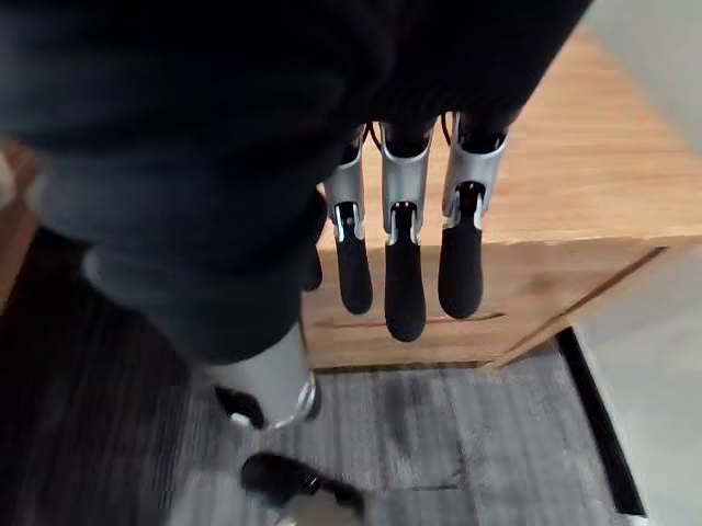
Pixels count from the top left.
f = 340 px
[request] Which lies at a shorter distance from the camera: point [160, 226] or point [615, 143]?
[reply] point [160, 226]
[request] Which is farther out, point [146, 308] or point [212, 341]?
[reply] point [212, 341]
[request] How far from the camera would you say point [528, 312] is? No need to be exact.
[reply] 49 centimetres
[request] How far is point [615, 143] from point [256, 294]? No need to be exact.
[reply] 50 centimetres
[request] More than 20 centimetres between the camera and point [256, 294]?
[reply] no
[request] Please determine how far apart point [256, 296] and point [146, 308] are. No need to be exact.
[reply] 3 centimetres
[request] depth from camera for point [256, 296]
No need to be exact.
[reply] 11 centimetres
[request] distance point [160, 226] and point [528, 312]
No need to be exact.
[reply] 52 centimetres
